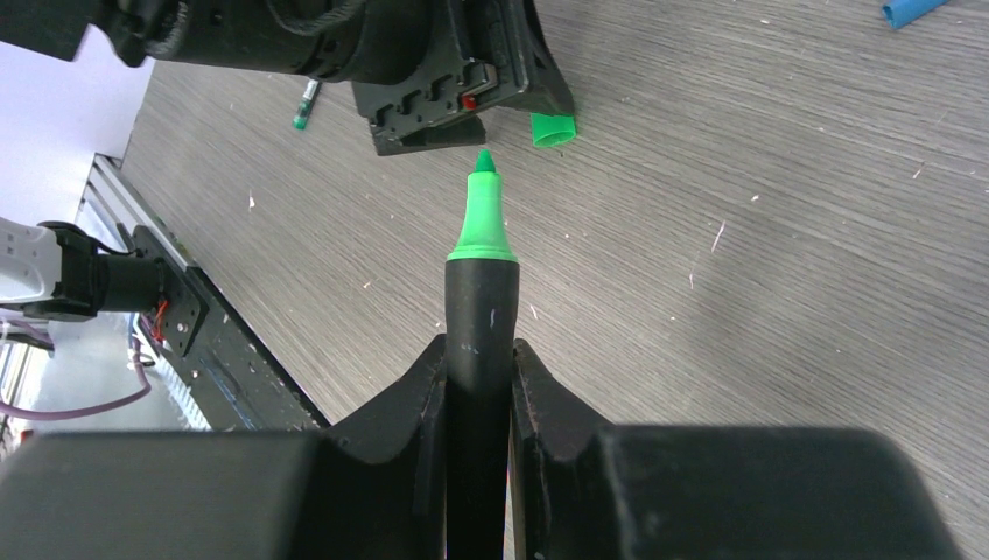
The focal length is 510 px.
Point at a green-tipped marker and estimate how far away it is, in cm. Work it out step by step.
Location: (482, 263)
Edge pixels: (444, 354), (512, 355)
Apparent size = sqrt((512 - 444)^2 + (355 - 354)^2) = 68 px
True size: about 1.5 cm
Distance from the camera = focal length * true size / apparent size = 510 * 1.5 / 68 = 11.2 cm
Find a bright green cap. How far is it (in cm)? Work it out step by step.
Location: (554, 128)
Edge pixels: (532, 130), (575, 130)
Apparent size = 575 - 532 = 43 px
True size: about 2.6 cm
Distance from the camera = focal length * true size / apparent size = 510 * 2.6 / 43 = 30.8 cm
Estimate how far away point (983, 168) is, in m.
0.21
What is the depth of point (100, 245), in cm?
52.6
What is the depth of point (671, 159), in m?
0.28
